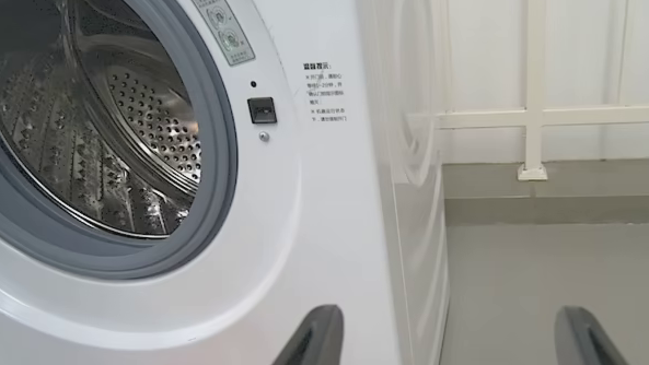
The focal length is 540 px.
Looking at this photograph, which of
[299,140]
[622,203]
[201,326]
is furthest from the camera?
[622,203]

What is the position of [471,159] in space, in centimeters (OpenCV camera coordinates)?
(39.8, -6.8, 146.5)

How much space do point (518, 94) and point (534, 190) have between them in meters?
0.26

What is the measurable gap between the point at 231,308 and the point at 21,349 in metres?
0.27

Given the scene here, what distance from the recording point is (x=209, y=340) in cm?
57.8

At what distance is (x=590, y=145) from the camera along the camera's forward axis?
4.536 feet

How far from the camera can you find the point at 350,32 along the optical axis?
43.1cm

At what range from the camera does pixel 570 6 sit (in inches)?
49.22

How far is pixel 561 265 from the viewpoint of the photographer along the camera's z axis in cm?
105.7

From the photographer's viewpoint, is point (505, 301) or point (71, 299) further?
point (505, 301)

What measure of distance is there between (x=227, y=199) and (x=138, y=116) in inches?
18.36

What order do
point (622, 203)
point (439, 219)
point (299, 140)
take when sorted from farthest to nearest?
point (622, 203) > point (439, 219) > point (299, 140)

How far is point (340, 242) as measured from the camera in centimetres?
49.3

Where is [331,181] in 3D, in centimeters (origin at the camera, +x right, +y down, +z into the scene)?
(0.6, 0.0, 47.5)

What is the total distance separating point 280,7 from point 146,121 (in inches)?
22.09

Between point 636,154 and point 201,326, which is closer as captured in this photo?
point 201,326

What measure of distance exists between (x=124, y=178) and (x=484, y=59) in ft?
2.88

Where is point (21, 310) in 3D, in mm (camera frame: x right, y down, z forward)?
(-333, 146, 649)

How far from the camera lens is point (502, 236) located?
4.006 feet

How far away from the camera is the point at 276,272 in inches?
20.70

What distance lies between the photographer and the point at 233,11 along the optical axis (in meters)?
0.47

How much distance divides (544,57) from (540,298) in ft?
1.93
